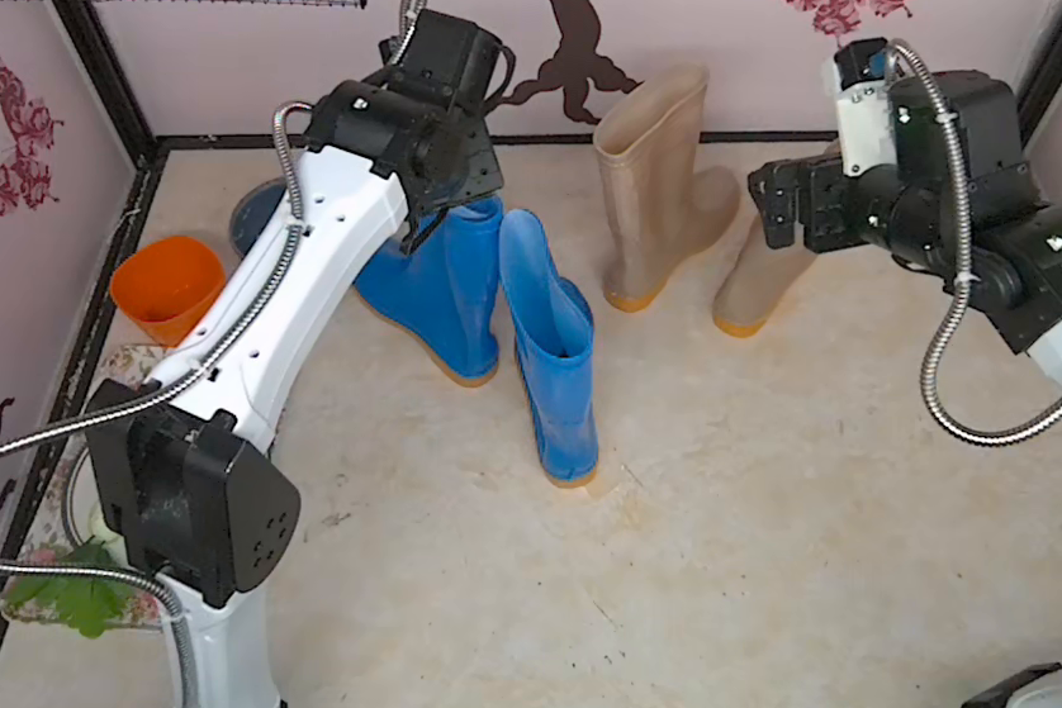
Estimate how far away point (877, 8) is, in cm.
115.5
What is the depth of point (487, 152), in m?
0.756
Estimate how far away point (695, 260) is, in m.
1.090
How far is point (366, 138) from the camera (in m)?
0.565
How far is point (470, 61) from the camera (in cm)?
65.0
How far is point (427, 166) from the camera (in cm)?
58.7
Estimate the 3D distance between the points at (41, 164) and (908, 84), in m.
0.919
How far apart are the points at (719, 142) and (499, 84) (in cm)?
60.9
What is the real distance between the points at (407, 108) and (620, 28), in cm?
64.5
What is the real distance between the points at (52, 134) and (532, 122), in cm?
57.6
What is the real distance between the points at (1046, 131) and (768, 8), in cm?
42.7
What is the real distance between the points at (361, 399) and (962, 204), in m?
0.671
